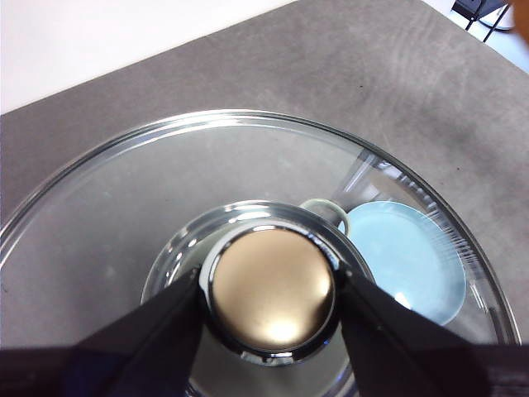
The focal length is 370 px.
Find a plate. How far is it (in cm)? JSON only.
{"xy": [413, 256], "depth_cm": 56.8}
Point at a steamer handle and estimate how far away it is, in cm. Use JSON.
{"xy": [274, 285], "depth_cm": 10.7}
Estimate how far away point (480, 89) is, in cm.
80.6
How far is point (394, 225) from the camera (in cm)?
59.2
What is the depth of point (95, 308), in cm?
48.2
